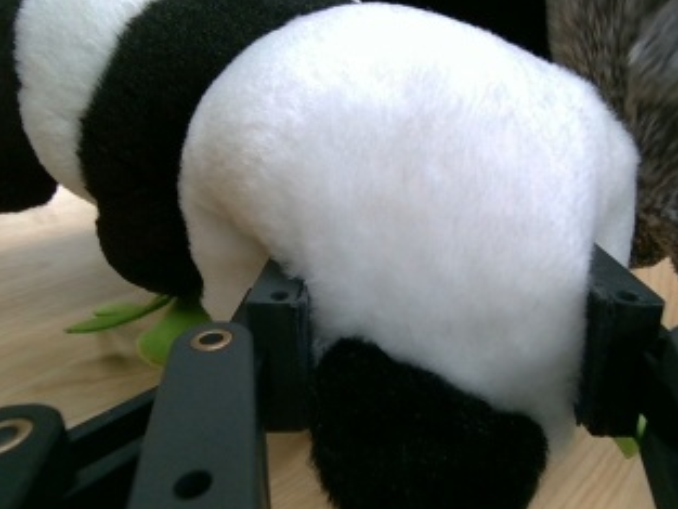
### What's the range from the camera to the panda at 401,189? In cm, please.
~7.6 centimetres

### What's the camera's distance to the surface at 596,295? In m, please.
~0.072 metres

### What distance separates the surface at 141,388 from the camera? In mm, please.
~189 millimetres

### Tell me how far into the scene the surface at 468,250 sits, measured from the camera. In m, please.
~0.074 metres

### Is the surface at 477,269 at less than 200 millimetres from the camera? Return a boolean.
true

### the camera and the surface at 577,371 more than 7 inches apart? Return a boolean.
false

